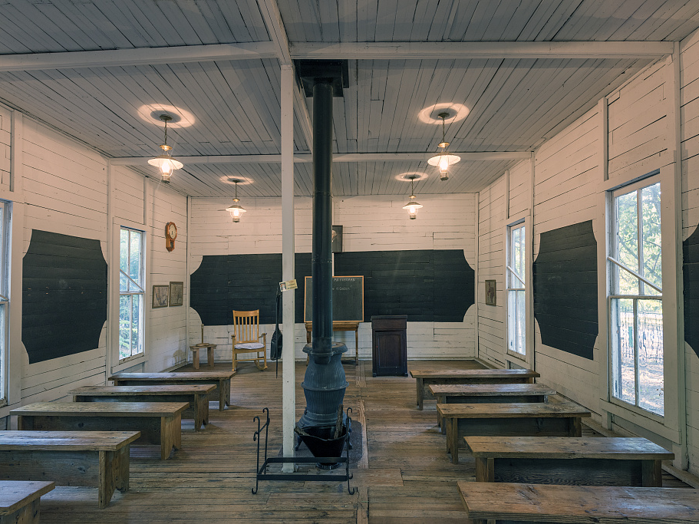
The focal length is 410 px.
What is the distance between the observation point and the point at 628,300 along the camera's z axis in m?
4.06

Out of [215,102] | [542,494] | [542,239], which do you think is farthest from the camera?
[542,239]

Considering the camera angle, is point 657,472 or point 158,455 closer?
point 657,472

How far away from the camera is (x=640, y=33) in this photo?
330 centimetres

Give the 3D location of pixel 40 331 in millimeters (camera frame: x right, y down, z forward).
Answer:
(-3649, 824, 4803)

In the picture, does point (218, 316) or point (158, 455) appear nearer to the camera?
point (158, 455)

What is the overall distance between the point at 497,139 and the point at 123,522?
5774mm

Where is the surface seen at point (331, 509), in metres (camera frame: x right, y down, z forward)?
(-0.12, 1.74, 2.86)

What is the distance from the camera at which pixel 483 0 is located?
113 inches

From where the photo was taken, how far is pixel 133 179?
685cm

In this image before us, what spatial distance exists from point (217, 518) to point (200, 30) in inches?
142

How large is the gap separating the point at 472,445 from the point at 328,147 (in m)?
2.73

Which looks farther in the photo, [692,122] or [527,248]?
[527,248]

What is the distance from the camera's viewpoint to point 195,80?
3.95 metres

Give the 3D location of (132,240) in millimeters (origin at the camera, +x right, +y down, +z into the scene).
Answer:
(-3715, -368, 6956)

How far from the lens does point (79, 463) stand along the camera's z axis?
301 centimetres

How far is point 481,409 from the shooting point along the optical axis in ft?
12.0

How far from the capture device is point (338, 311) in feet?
27.0

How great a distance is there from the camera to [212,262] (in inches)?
349

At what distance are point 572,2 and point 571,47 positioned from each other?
0.54 meters

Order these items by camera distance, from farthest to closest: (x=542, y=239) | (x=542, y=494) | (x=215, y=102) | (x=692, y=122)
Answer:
(x=542, y=239), (x=215, y=102), (x=692, y=122), (x=542, y=494)

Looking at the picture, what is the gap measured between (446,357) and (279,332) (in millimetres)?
5817

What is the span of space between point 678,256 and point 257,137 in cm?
483
